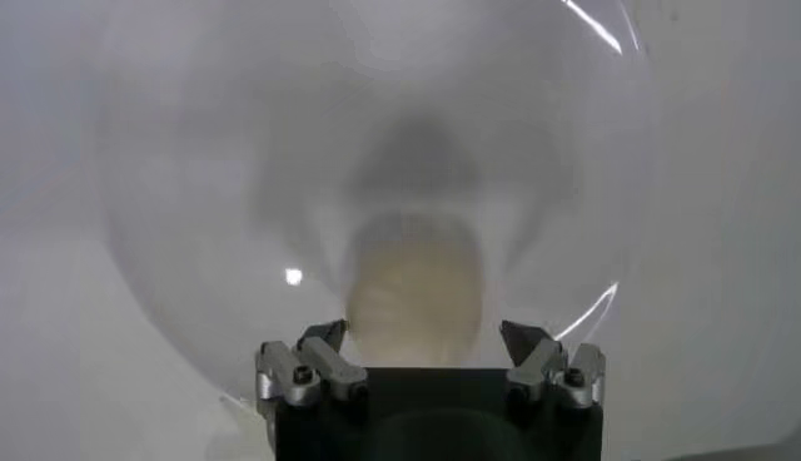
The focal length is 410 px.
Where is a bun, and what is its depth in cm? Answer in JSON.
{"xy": [416, 291], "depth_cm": 25.5}
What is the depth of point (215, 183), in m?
0.237
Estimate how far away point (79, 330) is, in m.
0.240
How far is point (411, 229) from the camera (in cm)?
25.6
